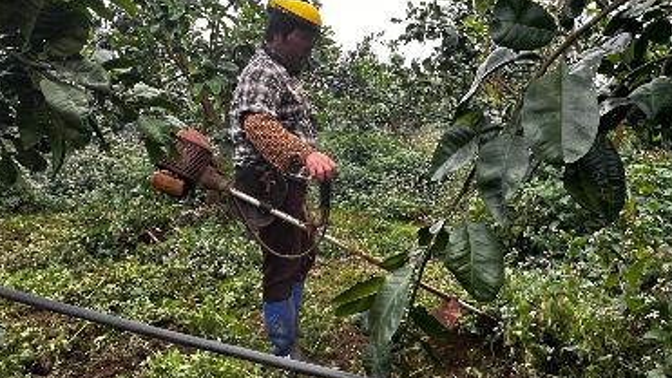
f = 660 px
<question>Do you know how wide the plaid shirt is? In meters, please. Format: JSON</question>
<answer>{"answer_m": 0.45}</answer>
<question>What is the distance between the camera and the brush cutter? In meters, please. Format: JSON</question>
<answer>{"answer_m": 2.82}</answer>
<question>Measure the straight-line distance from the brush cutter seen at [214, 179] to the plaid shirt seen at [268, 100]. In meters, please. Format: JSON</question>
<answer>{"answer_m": 0.41}</answer>
